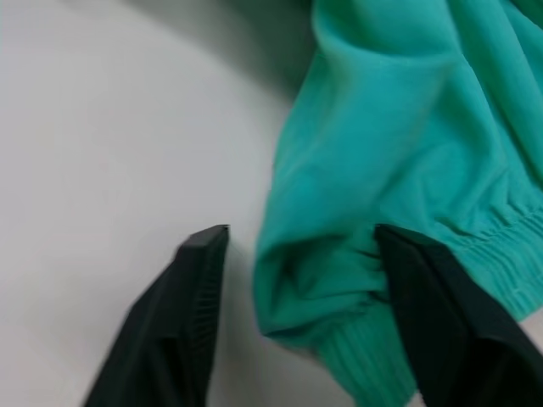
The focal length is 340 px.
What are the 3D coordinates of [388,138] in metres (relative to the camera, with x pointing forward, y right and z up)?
(0.088, 0.032, 0.017)

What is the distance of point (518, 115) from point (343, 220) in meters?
0.074

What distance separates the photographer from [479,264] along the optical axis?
0.099 meters

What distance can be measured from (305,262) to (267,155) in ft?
0.142

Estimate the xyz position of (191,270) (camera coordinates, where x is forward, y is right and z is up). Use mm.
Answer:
(73, -16, -15)

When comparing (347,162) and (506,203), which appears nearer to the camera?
(347,162)

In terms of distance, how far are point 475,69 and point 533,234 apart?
5.7 centimetres

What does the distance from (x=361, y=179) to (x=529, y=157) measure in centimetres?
6.8

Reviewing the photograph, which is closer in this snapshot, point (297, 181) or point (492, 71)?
point (297, 181)

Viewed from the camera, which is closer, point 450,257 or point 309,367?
point 450,257

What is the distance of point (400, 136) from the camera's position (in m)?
0.090

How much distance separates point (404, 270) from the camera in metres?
0.079

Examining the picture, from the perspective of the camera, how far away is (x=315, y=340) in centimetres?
9.2

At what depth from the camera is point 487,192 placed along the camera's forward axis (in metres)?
0.106

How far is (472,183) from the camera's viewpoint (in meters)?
0.106

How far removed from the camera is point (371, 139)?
3.35 inches

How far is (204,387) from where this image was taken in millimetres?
72

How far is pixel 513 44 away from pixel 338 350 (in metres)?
0.110

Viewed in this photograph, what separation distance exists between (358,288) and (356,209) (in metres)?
0.022

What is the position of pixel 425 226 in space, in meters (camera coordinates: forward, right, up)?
(0.103, 0.049, -0.007)

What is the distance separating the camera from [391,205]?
103 millimetres
